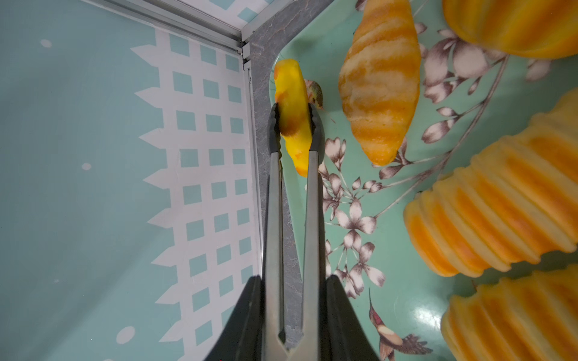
Is the smooth yellow-orange loaf at (380, 69) right of the gripper or left of it?
Right
Using the camera on the wrist, should the hand be nudged up or down to point right at the smooth yellow-orange loaf at (380, 69)?
Up
Approach-axis distance from fingertips to the smooth yellow-orange loaf at (380, 69), please. No need to be exact.
Approx. 0.11 meters
